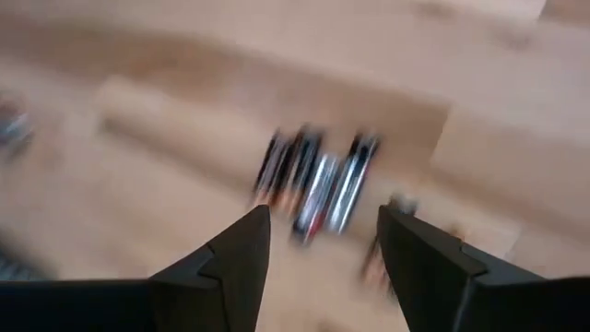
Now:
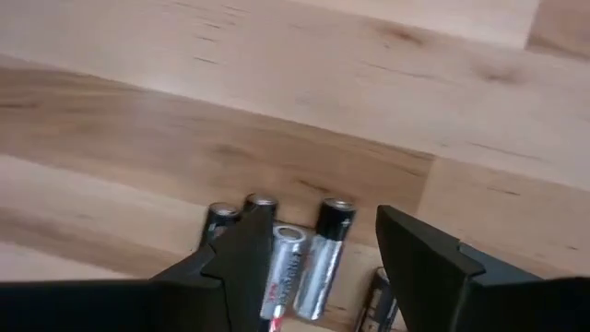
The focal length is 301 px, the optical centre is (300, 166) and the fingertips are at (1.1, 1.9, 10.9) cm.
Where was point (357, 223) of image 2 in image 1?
[380, 155]
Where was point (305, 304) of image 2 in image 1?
[333, 218]
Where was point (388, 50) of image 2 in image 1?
[423, 22]
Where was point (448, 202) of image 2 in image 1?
[460, 147]
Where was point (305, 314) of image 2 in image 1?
[333, 225]
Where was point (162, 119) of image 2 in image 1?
[254, 69]
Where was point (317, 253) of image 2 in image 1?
[344, 178]
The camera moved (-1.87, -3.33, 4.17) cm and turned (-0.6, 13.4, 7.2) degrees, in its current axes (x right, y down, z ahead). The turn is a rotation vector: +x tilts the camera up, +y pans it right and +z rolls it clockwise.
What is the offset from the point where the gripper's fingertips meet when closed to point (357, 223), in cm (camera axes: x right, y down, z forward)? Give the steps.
Same point in image 1: (380, 155)
Lens distortion: small
Without the rotation = (380, 155) rotated by (0.6, -13.4, -7.2) degrees = (306, 147)
Parallax in y = 147 - 223 = -76 px
Pixels from centre = 147 - 166 = -19 px
Depth = (focal length × move down - pixels from centre × move ahead) / parallax = (301 × (-3.33) - (-19) × 4.17) / (-76) = (-1002.33 - (-79.23)) / (-76) = -923.1 / (-76) = 12.1 cm
Right of the camera = (x - centre x) × depth / focal length = (357 - 300) × 12.1 / 301 = 2.3 cm
Down from the camera = (y - centre y) × depth / focal length = (223 - 166) × 12.1 / 301 = 2.3 cm
From the fingertips = (right, down, depth) - fingertips = (2.3, 2.3, 12.1) - (1.1, 1.9, 10.9) = (1.2, 0.4, 1.2) cm
Between the fingers? maybe
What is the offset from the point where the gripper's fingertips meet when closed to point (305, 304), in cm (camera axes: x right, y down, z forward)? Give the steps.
Same point in image 1: (333, 218)
Lens distortion: small
Without the rotation = (333, 218) rotated by (0.6, -13.4, -7.2) degrees = (269, 215)
Parallax in y = 215 - 304 = -89 px
Pixels from centre = 215 - 166 = 49 px
Depth = (focal length × move down - pixels from centre × move ahead) / parallax = (301 × (-3.33) - 49 × 4.17) / (-89) = (-1002.33 - 204.33) / (-89) = -1206.66 / (-89) = 13.6 cm
Right of the camera = (x - centre x) × depth / focal length = (305 - 300) × 13.6 / 301 = 0.2 cm
Down from the camera = (y - centre y) × depth / focal length = (304 - 166) × 13.6 / 301 = 6.2 cm
From the fingertips = (right, down, depth) - fingertips = (0.2, 6.2, 13.6) - (1.1, 1.9, 10.9) = (-0.9, 4.3, 2.7) cm
Between the fingers? no
